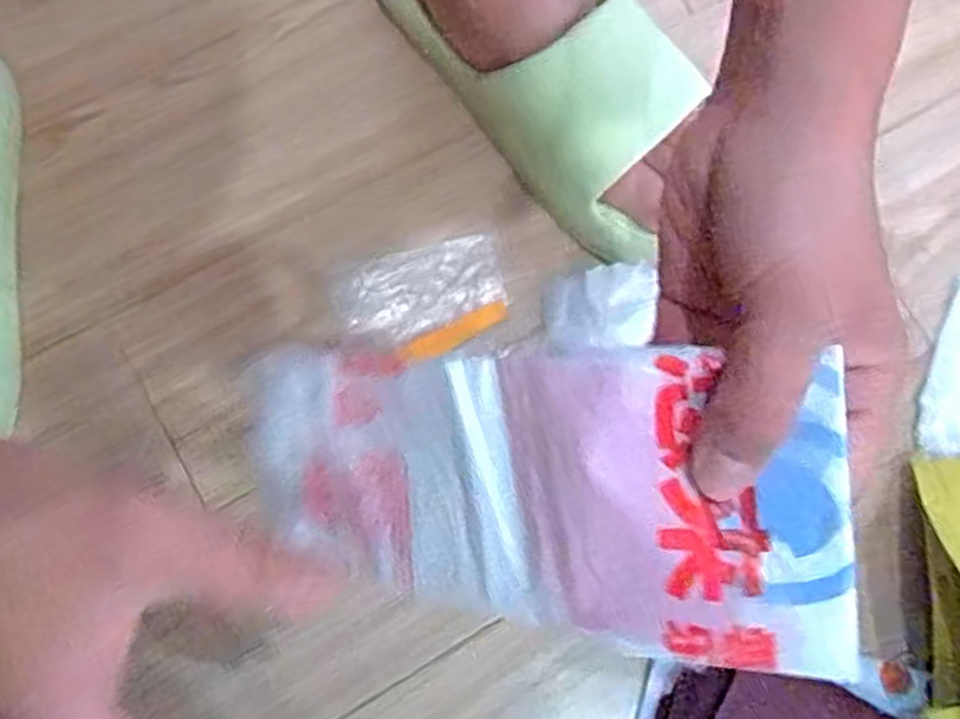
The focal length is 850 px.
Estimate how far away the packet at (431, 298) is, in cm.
48.7
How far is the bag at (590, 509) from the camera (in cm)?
29.8
